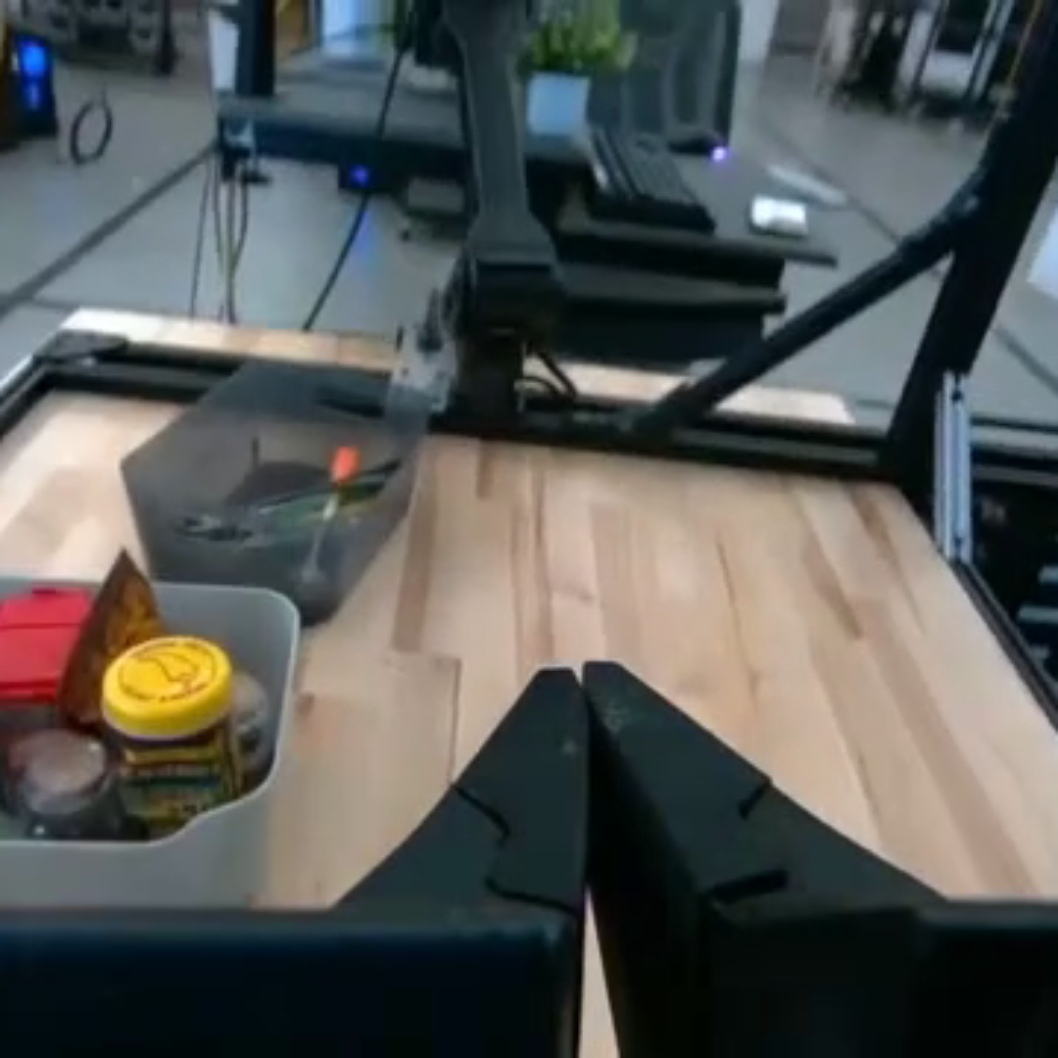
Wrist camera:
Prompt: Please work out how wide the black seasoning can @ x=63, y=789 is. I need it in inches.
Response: 1.5 in

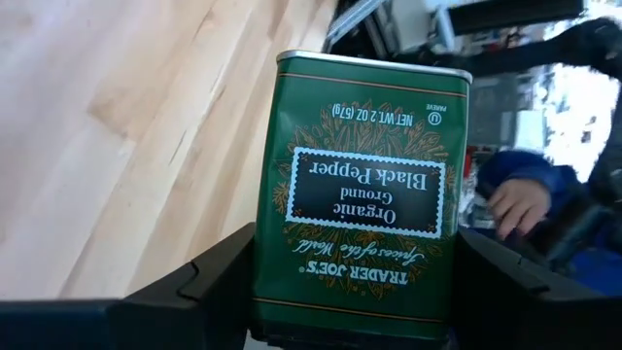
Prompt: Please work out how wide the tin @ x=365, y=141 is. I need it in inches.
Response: 2.2 in

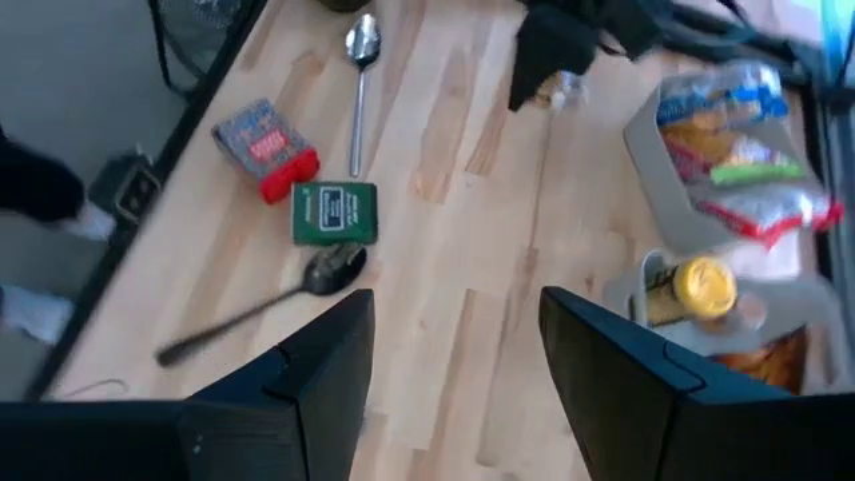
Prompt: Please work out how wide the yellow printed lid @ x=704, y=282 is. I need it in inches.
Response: 2.0 in

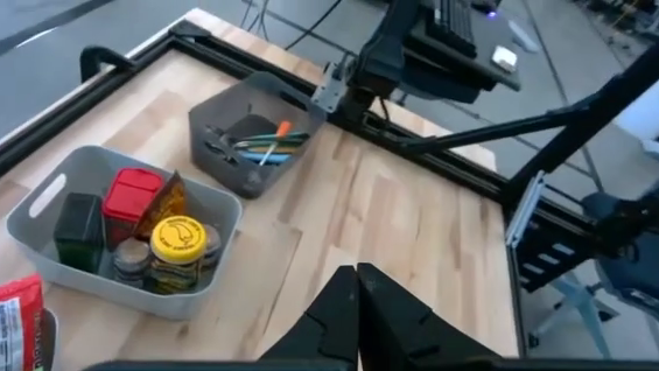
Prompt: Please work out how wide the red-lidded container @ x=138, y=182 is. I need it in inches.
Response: 1.6 in

